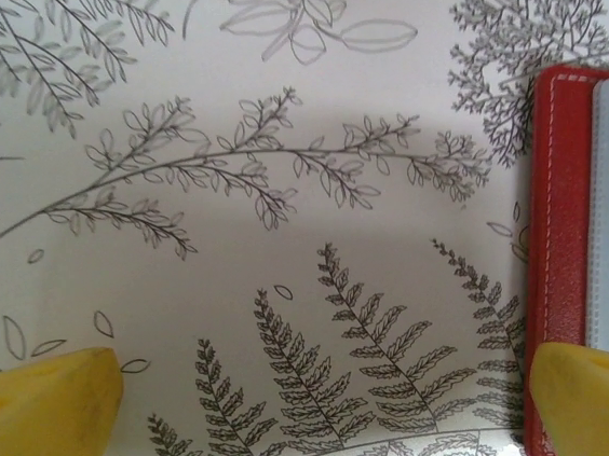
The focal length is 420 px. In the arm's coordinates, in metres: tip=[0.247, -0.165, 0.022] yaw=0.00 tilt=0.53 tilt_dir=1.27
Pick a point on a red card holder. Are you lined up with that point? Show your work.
Red card holder: at (562, 144)
Where the gripper would land: (320, 350)
Offset right in the picture ≈ 0.063 m
Offset up in the picture ≈ 0.051 m
Picture right, in the arm's axes = (cos(yaw), sin(yaw)) = (cos(0.00), sin(0.00)) = (1.000, 0.000)
Picture up, in the arm's axes = (-sin(yaw), cos(yaw)) = (0.000, 1.000)
Move = offset right × picture right + offset up × picture up = 0.063 × (1.000, 0.000) + 0.051 × (0.000, 1.000) = (0.063, 0.051) m
Target = tip + move = (0.247, -0.165) + (0.063, 0.051) = (0.310, -0.114) m
Distance to move = √(0.063² + 0.051²) = 0.081 m
Lined up (within 0.02 m)? 0.081 ≥ 0.02, so no
